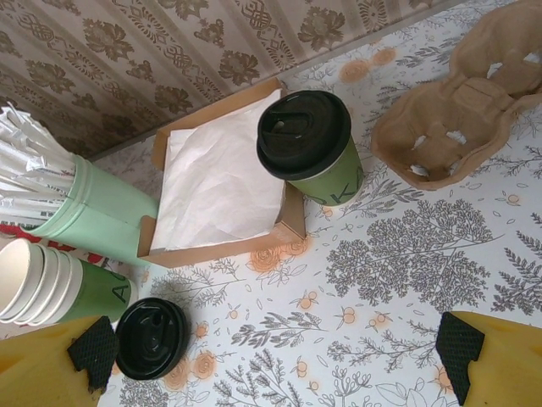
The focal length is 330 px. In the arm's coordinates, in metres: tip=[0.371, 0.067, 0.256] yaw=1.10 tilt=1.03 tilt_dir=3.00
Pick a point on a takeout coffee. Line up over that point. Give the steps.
Takeout coffee: pixel (314, 157)
Going straight down, the gripper lands at: (411, 365)
Error right in the image ≈ -0.027 m
Error up in the image ≈ 0.150 m
Image right, in the arm's axes = (cos(yaw), sin(yaw)) = (cos(1.10), sin(1.10)) = (0.454, 0.891)
Image up, in the arm's axes = (-sin(yaw), cos(yaw)) = (-0.891, 0.454)
Move = error right · image right + error up · image up = -0.027 · (0.454, 0.891) + 0.150 · (-0.891, 0.454) = (-0.146, 0.044) m
New position = tip + move = (0.371, 0.067) + (-0.146, 0.044) = (0.225, 0.111) m
Distance to move = √((-0.146)² + 0.044²) = 0.152 m
Lined up already (within 0.02 m)? 0.152 ≥ 0.02, so no
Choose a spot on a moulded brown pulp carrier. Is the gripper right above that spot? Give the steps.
Moulded brown pulp carrier: pixel (457, 111)
Going straight down, the gripper lands at: (411, 365)
Error right in the image ≈ 0.093 m
Error up in the image ≈ 0.214 m
Image right, in the arm's axes = (cos(yaw), sin(yaw)) = (cos(1.10), sin(1.10)) = (0.454, 0.891)
Image up, in the arm's axes = (-sin(yaw), cos(yaw)) = (-0.891, 0.454)
Move = error right · image right + error up · image up = 0.093 · (0.454, 0.891) + 0.214 · (-0.891, 0.454) = (-0.148, 0.180) m
New position = tip + move = (0.371, 0.067) + (-0.148, 0.180) = (0.223, 0.247) m
Distance to move = √((-0.148)² + 0.180²) = 0.233 m
Lined up (within 0.02 m)? 0.233 ≥ 0.02, so no
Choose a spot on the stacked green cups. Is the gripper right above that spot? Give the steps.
Stacked green cups: pixel (51, 284)
Going straight down, the gripper lands at: (411, 365)
Error right in the image ≈ -0.332 m
Error up in the image ≈ 0.087 m
Image right, in the arm's axes = (cos(yaw), sin(yaw)) = (cos(1.10), sin(1.10)) = (0.454, 0.891)
Image up, in the arm's axes = (-sin(yaw), cos(yaw)) = (-0.891, 0.454)
Move = error right · image right + error up · image up = -0.332 · (0.454, 0.891) + 0.087 · (-0.891, 0.454) = (-0.228, -0.256) m
New position = tip + move = (0.371, 0.067) + (-0.228, -0.256) = (0.143, -0.189) m
Distance to move = √((-0.228)² + (-0.256)²) = 0.343 m
Lined up (within 0.02 m)? 0.343 ≥ 0.02, so no
